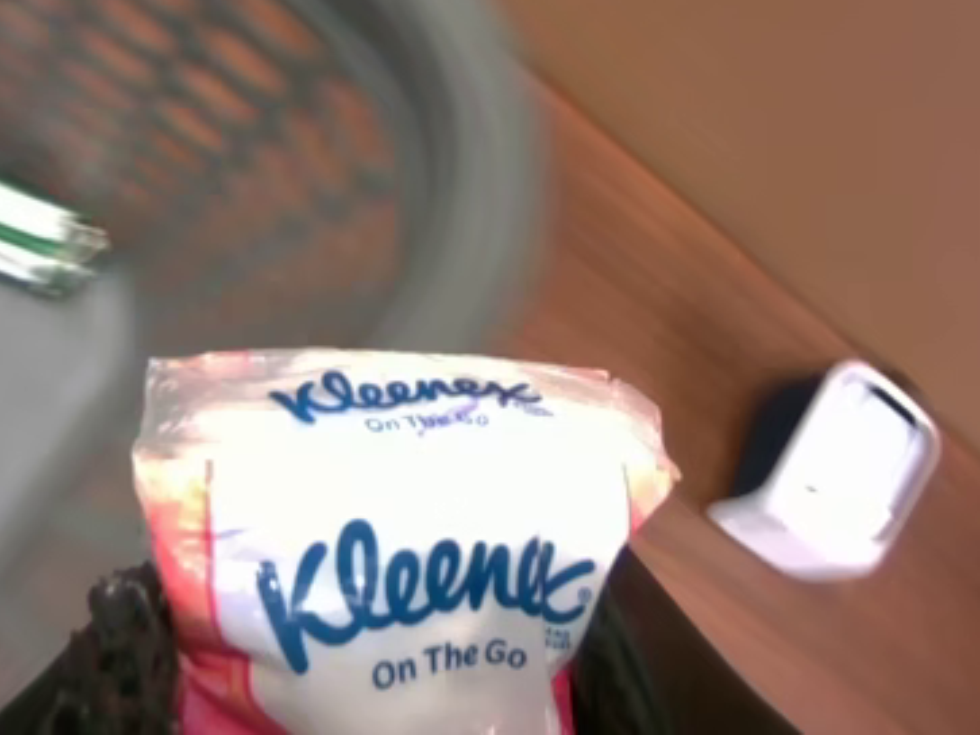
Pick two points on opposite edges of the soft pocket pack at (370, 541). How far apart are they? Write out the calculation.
Actual size ≈ 4.0 cm
Endpoints: (152, 541), (624, 541)
Size in the image = 624 − 152 = 472 px
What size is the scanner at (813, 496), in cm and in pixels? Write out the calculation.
Actual size ≈ 14.6 cm
Endpoints: (777, 569), (876, 371)
Size in the image = √((876 − 777)² + (569 − 371)²) = 221 px
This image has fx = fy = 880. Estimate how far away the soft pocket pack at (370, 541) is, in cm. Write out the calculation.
Distance from the camera = focal length × actual size / size in the image = 880 × 4.0 / 472 = 7.5 cm
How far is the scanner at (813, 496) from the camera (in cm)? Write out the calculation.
Distance from the camera = focal length × actual size / size in the image = 880 × 14.6 / 221 = 58.1 cm
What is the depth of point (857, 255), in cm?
60.8
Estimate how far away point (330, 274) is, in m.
0.279
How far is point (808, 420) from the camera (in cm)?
53.7
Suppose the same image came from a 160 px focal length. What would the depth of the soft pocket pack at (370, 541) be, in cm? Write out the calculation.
Distance from the camera = focal length × actual size / size in the image = 160 × 4.0 / 472 = 1.4 cm
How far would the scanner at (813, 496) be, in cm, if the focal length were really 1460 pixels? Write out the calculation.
Distance from the camera = focal length × actual size / size in the image = 1460 × 14.6 / 221 = 96.5 cm
